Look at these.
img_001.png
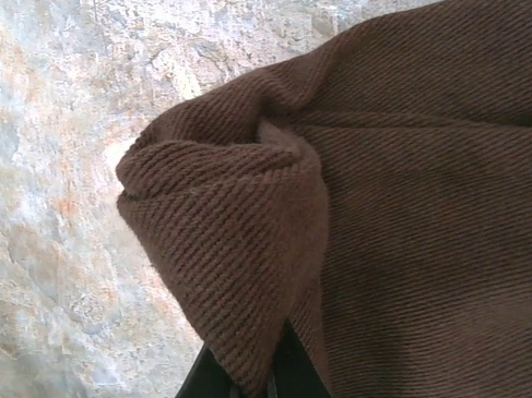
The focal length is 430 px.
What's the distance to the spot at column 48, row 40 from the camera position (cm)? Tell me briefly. Approximately 14.7 cm.
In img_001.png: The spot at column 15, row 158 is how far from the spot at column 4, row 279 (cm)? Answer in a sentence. I'd say 5.2 cm.
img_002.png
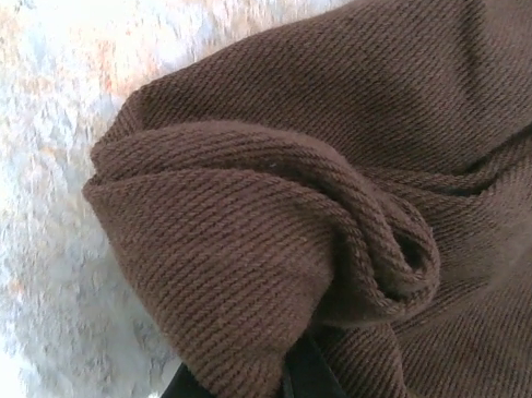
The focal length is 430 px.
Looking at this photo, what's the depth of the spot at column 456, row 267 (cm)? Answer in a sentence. It's roughly 11.0 cm from the lens.
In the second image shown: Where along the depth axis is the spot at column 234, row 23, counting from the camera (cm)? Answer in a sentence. The camera is 9.8 cm from the spot at column 234, row 23.
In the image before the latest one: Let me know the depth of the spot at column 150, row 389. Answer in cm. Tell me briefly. Estimated at 16.8 cm.
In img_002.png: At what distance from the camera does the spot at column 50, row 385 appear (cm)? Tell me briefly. About 9.5 cm from the camera.
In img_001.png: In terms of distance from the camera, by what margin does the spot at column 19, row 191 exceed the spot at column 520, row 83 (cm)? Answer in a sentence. The spot at column 19, row 191 is farther by 5.5 cm.
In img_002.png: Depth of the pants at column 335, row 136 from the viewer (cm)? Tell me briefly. Depth: 10.1 cm.
